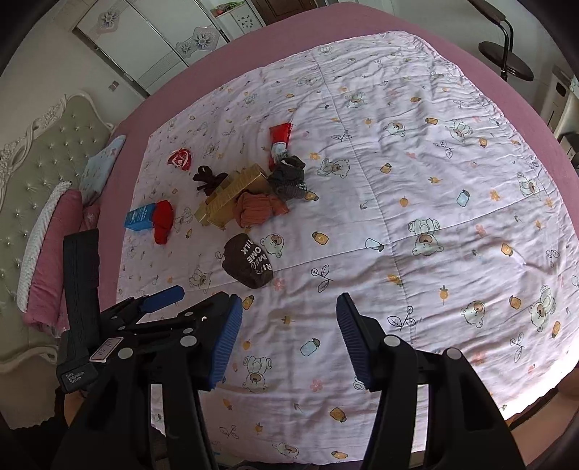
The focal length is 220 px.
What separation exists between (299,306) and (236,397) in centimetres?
17.7

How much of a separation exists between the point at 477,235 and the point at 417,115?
23.4 cm

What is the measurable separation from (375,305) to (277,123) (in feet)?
1.308

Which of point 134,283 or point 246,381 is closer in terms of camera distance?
point 246,381

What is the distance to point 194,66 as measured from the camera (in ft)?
3.353

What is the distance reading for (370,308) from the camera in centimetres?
25.1

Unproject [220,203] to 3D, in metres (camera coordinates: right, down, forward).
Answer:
(-0.117, -0.067, 0.365)

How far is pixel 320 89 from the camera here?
42.1 cm

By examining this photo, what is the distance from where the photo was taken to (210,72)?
79.1cm

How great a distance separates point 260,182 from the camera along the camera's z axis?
0.350 m

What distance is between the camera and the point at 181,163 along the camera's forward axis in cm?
51.2

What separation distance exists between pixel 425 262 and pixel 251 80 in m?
0.676

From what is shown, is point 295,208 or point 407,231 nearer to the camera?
point 407,231

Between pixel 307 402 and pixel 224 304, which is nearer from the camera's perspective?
pixel 224 304

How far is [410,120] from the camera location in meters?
0.304

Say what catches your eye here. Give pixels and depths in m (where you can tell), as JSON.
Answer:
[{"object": "padded headboard", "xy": [40, 152]}, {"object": "pink sheet", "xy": [224, 65], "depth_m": 0.756}]

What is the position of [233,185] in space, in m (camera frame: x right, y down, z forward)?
(-0.093, -0.099, 0.363)

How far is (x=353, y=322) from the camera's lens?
0.094 m
